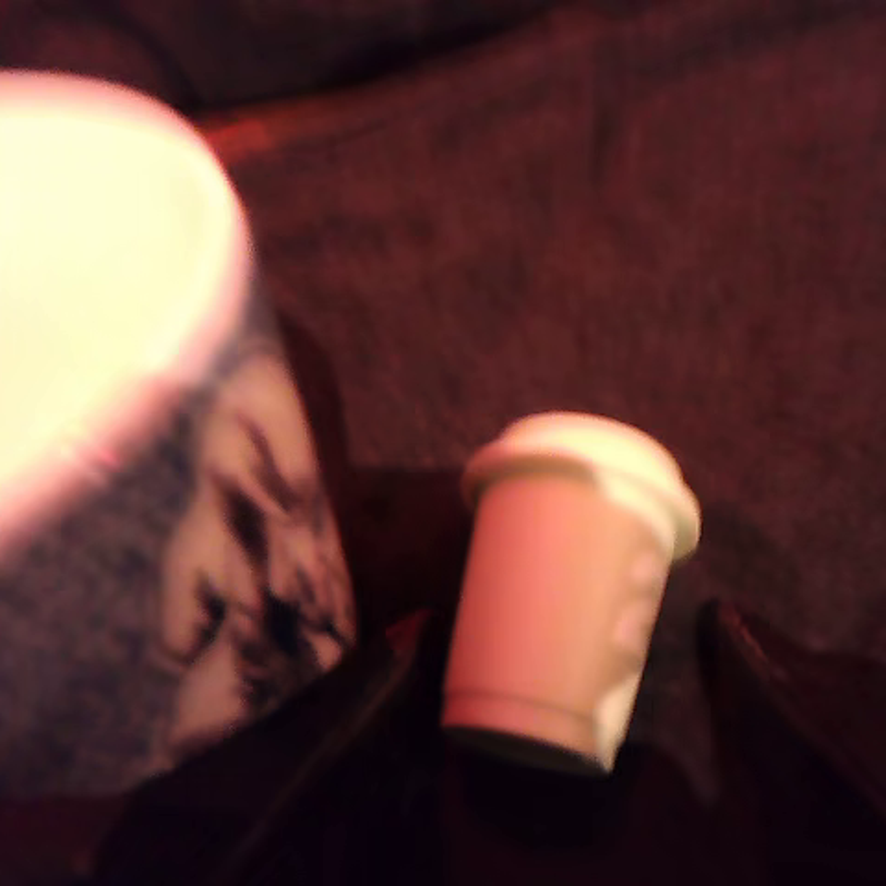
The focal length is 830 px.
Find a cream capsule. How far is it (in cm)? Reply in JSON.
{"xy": [571, 584], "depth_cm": 10.9}
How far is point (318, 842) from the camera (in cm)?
8.6
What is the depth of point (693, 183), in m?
0.208
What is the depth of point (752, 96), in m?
0.234
